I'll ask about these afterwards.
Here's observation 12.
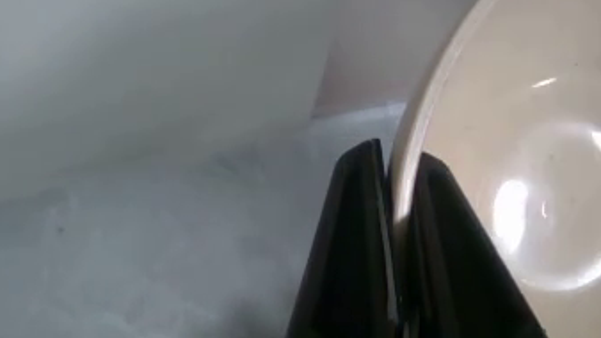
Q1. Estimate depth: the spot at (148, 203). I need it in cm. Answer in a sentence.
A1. The camera is 67.9cm from the spot at (148, 203).

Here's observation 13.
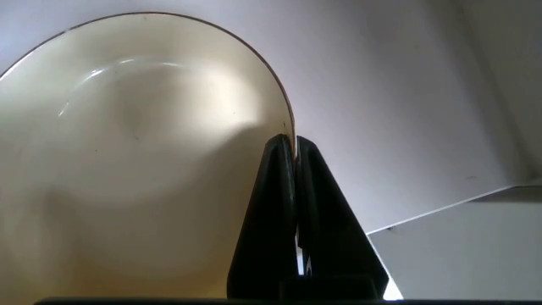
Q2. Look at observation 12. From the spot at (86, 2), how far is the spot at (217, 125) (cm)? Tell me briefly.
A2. Estimated: 23.7cm.

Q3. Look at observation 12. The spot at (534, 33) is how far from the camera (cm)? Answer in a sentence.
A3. I'd estimate 14.7cm.

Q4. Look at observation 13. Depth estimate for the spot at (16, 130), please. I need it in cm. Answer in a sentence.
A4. That's 13.3cm.

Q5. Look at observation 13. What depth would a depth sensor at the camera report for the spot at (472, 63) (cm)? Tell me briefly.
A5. Maybe 15.5cm.

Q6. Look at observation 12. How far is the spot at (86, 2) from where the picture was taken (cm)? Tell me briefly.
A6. Depth: 29.8cm.

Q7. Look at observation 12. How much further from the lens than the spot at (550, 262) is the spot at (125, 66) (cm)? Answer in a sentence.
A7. The spot at (125, 66) is 20.9cm farther back.

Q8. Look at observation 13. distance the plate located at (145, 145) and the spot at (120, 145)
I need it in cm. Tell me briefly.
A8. Around 1.3cm.

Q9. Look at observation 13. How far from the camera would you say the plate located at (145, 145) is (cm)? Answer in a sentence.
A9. I'd estimate 14.6cm.

